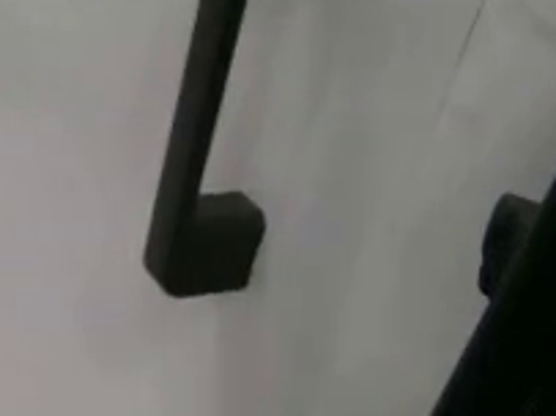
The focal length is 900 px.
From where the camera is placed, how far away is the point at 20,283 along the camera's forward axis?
0.979 ft

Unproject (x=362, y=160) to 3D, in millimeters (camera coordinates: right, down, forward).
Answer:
(13, -8, 157)

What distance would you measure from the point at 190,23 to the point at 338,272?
6.5 cm

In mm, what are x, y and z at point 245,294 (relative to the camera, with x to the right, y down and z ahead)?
(-8, 18, 187)

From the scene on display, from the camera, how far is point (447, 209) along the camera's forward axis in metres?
0.14

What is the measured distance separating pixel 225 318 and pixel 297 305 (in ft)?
0.09

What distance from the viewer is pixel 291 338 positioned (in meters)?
0.18

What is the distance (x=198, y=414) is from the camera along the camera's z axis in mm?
209

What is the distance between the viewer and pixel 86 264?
25.1 cm

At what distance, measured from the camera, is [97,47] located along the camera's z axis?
23.0 centimetres

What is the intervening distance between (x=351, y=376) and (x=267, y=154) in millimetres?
45

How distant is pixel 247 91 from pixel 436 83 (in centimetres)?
4.8

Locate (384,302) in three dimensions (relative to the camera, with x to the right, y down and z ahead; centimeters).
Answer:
(1.7, 1.6, 15.6)

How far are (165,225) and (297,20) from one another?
0.04 meters

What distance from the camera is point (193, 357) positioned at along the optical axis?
0.681ft

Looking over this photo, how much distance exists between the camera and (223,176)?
0.19 metres

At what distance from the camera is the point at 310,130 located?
166 millimetres
